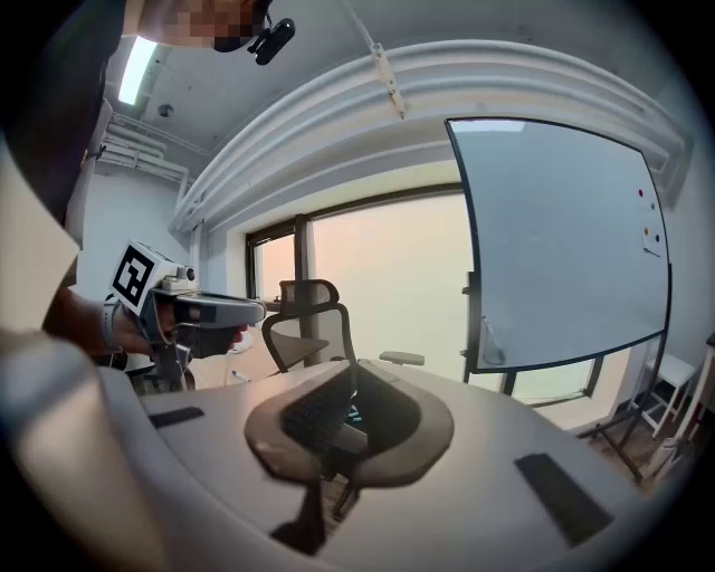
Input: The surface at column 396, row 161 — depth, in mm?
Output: Maybe 880mm.
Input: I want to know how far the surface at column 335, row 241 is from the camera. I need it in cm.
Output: Maybe 144.7cm.
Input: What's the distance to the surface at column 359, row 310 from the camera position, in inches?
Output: Roughly 53.5in.
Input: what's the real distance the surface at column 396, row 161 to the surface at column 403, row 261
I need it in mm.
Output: Around 687mm, point to point.
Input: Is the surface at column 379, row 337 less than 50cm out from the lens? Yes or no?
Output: no
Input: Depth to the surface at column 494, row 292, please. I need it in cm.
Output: 42.4cm or so.
